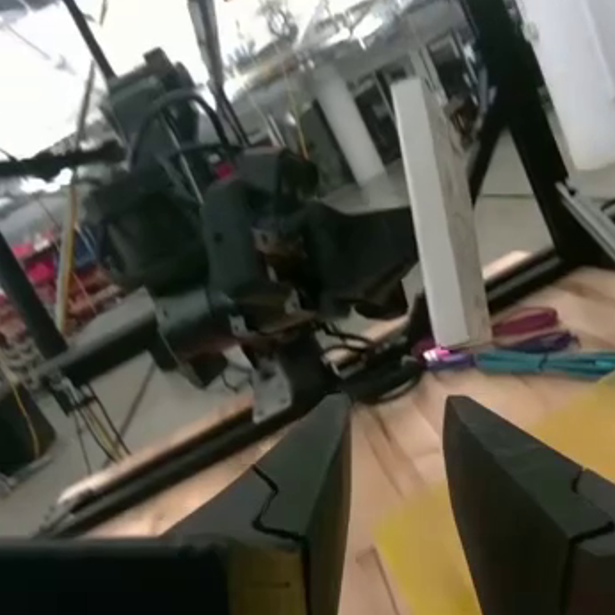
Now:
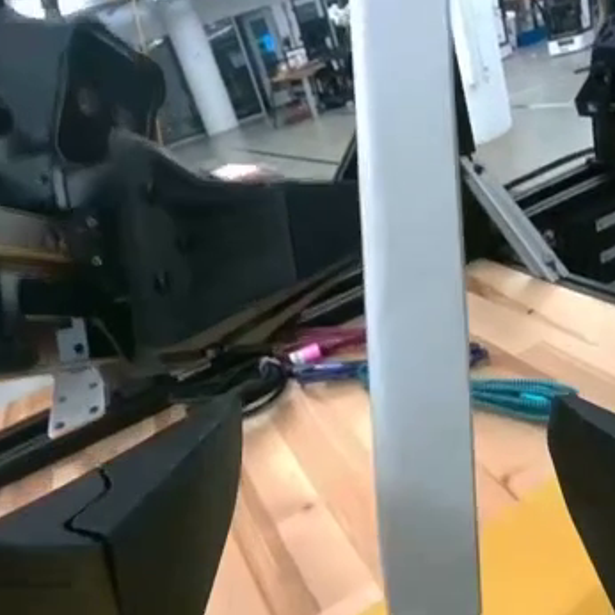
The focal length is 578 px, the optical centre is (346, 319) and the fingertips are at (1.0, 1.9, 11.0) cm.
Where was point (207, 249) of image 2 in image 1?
[352, 248]
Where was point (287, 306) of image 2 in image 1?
[393, 275]
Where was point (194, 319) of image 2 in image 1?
[349, 278]
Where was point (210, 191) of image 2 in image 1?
[355, 218]
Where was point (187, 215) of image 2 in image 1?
[341, 232]
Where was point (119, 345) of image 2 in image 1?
[313, 302]
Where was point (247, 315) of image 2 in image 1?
[374, 278]
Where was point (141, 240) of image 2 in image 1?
[321, 245]
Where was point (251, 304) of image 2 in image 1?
[376, 272]
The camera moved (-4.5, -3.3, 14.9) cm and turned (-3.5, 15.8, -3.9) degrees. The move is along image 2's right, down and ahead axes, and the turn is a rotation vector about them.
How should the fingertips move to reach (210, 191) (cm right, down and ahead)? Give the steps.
Same point in image 1: (355, 218)
Lens distortion: too large to triangulate
Depth ≈ 15.6 cm
Right of the camera = (x − centre x) × depth ÷ focal length = (210 − 346) × 15.6 ÷ 578 = -3.7 cm
Down from the camera = (y − centre y) × depth ÷ focal length = (191 − 319) × 15.6 ÷ 578 = -3.5 cm
Offset = (right, down, depth) − fingertips = (-3.7, -3.5, 15.6) − (1.0, 1.9, 11.0) = (-4.7, -5.4, 4.6) cm
Is that point where the fingertips would close? no
